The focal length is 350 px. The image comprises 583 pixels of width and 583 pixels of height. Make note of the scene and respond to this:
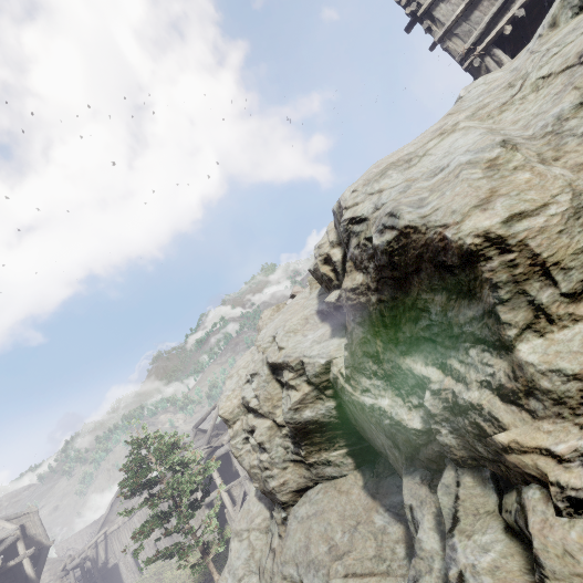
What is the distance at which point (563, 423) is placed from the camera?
79.9 inches

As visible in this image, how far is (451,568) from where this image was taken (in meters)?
2.38

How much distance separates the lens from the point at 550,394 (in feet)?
6.75

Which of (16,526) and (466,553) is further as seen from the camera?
(16,526)

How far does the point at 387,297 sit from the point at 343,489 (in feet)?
16.1

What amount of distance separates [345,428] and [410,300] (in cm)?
416

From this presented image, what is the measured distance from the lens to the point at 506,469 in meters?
2.38

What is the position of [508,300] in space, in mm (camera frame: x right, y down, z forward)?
(1325, 54, 2176)

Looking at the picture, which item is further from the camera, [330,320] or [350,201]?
[330,320]

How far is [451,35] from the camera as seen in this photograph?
1058 centimetres

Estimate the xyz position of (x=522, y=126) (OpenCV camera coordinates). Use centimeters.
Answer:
(203, -144, 312)

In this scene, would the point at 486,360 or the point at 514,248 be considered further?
the point at 486,360

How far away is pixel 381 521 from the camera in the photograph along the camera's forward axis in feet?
17.5

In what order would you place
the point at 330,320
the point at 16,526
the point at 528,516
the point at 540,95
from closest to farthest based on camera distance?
the point at 528,516
the point at 540,95
the point at 330,320
the point at 16,526

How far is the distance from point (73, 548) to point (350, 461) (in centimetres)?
8197

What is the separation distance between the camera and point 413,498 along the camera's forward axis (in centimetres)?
373

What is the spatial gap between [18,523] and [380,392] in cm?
3329

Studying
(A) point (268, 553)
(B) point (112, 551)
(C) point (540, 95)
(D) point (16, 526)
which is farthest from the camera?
(B) point (112, 551)

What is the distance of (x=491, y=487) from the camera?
8.41 feet

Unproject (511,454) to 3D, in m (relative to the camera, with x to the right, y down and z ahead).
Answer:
(1.35, 1.00, 2.19)

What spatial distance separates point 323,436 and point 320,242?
3631 millimetres

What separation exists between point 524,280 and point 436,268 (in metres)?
0.57

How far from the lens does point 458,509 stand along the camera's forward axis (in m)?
2.71
